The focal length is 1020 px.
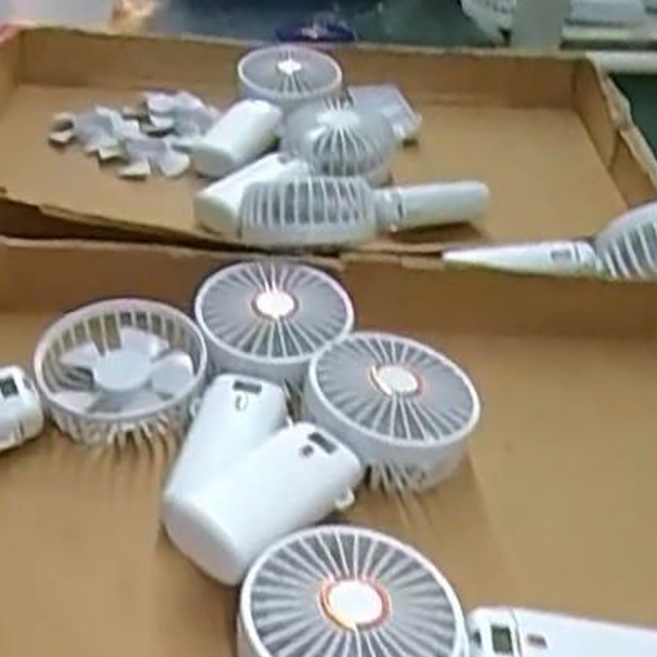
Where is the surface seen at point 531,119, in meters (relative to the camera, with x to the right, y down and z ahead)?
(0.180, -0.187, 0.910)

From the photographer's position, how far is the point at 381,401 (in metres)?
0.513

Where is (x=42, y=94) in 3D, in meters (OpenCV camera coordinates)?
(-0.248, -0.203, 0.865)

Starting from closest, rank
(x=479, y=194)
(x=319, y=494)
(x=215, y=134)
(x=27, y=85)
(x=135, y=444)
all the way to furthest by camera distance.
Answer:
(x=319, y=494), (x=135, y=444), (x=479, y=194), (x=215, y=134), (x=27, y=85)

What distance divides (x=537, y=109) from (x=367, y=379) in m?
0.481

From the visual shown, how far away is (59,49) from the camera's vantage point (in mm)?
867

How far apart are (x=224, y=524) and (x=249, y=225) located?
0.282 metres

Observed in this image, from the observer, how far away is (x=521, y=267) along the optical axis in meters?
0.625

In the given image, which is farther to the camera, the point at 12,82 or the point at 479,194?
the point at 12,82

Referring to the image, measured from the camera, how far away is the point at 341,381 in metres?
0.520

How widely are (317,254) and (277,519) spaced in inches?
8.70

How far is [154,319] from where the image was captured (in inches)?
22.85

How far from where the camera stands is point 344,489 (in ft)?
1.530

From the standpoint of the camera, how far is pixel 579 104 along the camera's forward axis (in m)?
0.890

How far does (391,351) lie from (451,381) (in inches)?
1.40

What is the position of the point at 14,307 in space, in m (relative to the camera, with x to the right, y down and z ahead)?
(-0.189, -0.012, 0.603)

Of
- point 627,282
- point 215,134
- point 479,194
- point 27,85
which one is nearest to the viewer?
point 627,282

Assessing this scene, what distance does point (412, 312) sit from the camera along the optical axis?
0.634 m

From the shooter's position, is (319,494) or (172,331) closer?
(319,494)

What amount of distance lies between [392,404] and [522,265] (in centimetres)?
16.2

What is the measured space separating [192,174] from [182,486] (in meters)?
0.377

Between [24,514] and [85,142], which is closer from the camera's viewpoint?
[24,514]

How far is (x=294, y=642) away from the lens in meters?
0.391
